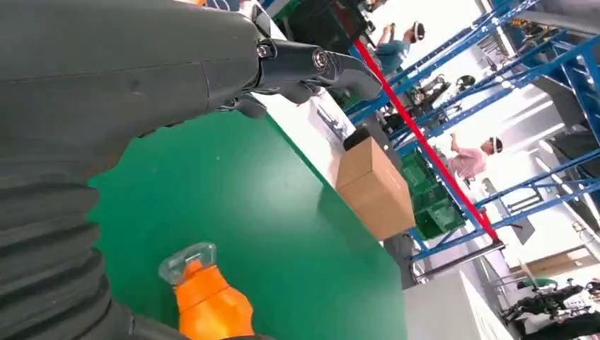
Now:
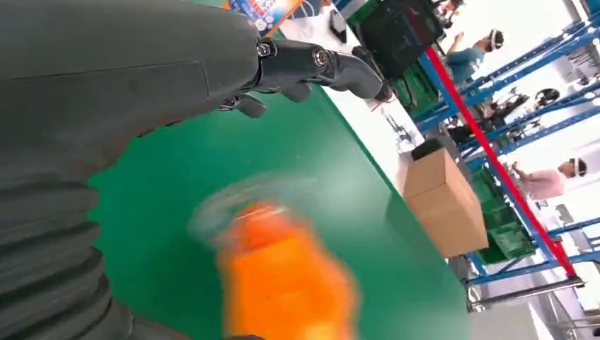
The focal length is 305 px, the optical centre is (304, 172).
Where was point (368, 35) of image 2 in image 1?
[297, 29]
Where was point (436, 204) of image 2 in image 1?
[366, 191]
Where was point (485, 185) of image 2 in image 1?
[419, 168]
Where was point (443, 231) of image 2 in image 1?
[376, 216]
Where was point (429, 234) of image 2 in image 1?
[363, 221]
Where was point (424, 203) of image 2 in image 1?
[356, 192]
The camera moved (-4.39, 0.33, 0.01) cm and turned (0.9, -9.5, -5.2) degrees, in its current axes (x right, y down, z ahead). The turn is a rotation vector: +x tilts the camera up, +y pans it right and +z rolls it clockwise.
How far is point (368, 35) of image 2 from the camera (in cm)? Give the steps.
In image 1: (297, 29)
Lens distortion: small
Without the rotation = (297, 29) rotated by (-0.9, 9.5, 5.2) degrees = (361, 35)
Disparity in x = 361 - 368 = -7 px, too small to triangulate
Depth by eye ~ 169.3 cm
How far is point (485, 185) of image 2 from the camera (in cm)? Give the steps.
In image 1: (419, 168)
Lens distortion: small
Without the rotation = (419, 168) rotated by (-0.9, 9.5, 5.2) degrees = (481, 186)
Disparity in x = 481 - 485 = -4 px, too small to triangulate
Depth by eye ~ 231.5 cm
